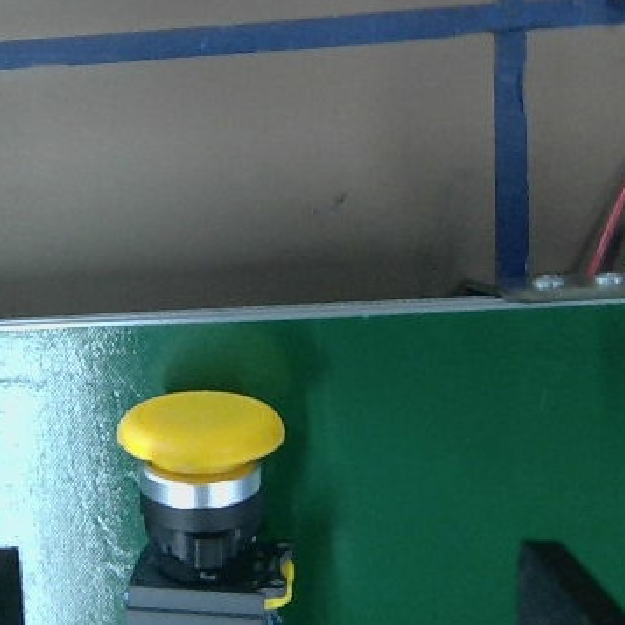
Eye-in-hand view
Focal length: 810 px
the 3d offset from hand to the yellow button @ <191, 435> in hand frame
(in centimeters) I'd say 1.5 cm left, 1.3 cm up and 4.1 cm forward.
